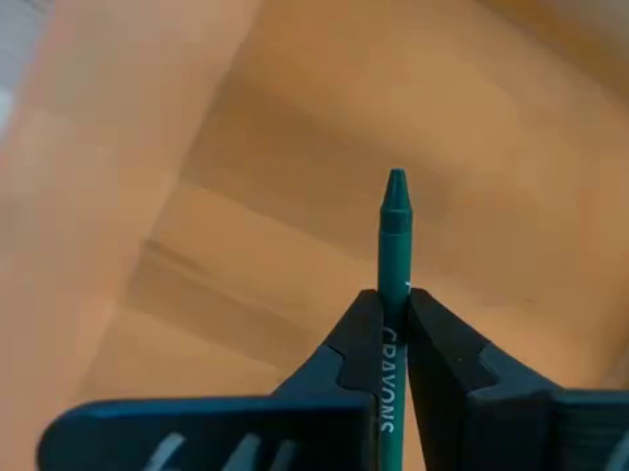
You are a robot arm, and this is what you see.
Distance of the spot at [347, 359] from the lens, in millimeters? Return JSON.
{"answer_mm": 70}

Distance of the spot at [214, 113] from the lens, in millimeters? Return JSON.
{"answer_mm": 128}

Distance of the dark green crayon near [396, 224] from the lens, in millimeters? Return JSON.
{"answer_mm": 98}

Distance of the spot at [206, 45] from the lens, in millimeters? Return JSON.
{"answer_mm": 125}

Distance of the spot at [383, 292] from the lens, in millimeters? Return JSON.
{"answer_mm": 100}

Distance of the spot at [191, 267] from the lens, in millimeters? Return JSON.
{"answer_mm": 136}

